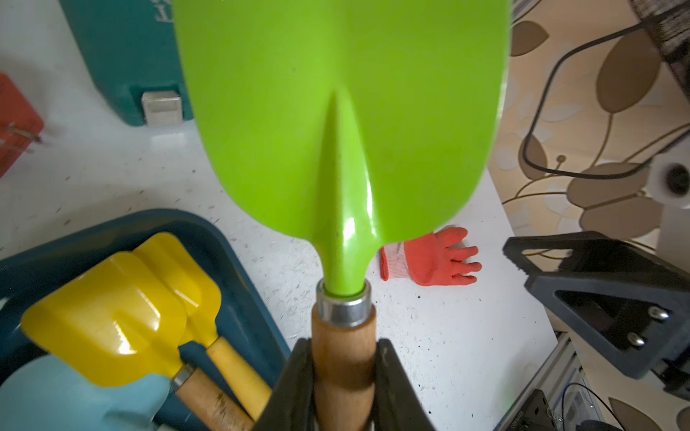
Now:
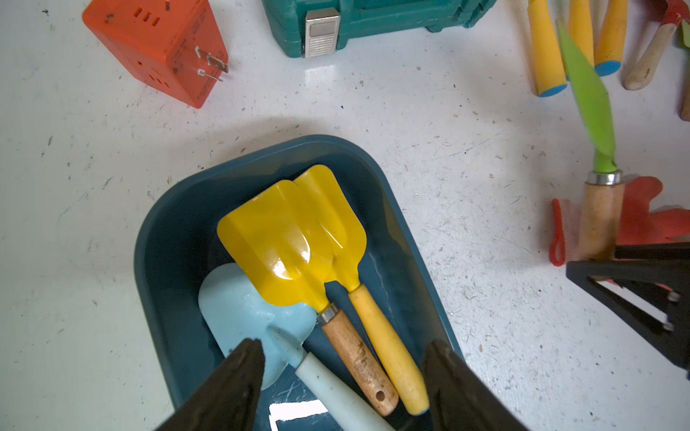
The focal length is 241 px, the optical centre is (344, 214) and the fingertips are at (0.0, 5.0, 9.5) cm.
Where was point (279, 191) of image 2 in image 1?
[114, 265]
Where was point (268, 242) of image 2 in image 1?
[102, 320]
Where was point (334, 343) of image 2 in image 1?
[190, 405]
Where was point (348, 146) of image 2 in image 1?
[189, 217]
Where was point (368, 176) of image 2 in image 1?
[214, 241]
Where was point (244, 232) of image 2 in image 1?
[66, 317]
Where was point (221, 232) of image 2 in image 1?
[28, 324]
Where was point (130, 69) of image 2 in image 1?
out of view
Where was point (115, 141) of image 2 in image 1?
out of view
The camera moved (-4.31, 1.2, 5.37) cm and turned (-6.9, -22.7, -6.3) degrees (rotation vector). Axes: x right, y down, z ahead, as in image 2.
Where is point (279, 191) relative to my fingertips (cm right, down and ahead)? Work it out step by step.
In image 1: (114, 265)
Lens distortion: small
Corrected for the turn = (114, 265) rotated by (6.9, 22.7, 6.3) degrees = (251, 212)
Disparity in x = 251 - 279 = -28 px
Pixels from centre = 251 - 344 = -93 px
Depth = (focal length * move right - pixels from centre * move ahead) / disparity = (241 * (-4.31) - (-93) * 5.37) / (-28) = (-1038.71 - (-499.41)) / (-28) = -539.3 / (-28) = 19.3 cm
Right of the camera = (x - centre x) * depth / focal length = (279 - 344) * 19.3 / 241 = -5.2 cm
Down from the camera = (y - centre y) * depth / focal length = (191 - 214) * 19.3 / 241 = -1.8 cm
From the fingertips = (right, down, depth) - fingertips = (-5.2, -1.8, 19.3) - (0.0, 5.0, 9.5) = (-5.2, -6.8, 9.8) cm
Between the fingers? no
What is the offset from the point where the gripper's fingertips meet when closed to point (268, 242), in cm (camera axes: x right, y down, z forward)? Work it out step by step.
In image 1: (102, 320)
Lens distortion: small, but non-square pixels can throw off triangulation
Depth ≈ 18.4 cm
Right of the camera ≈ -5.7 cm
Down from the camera ≈ 2.0 cm
From the fingertips = (right, down, depth) - fingertips = (-5.7, 2.0, 18.4) - (0.0, 5.0, 9.5) = (-5.7, -3.0, 8.9) cm
Between the fingers? no
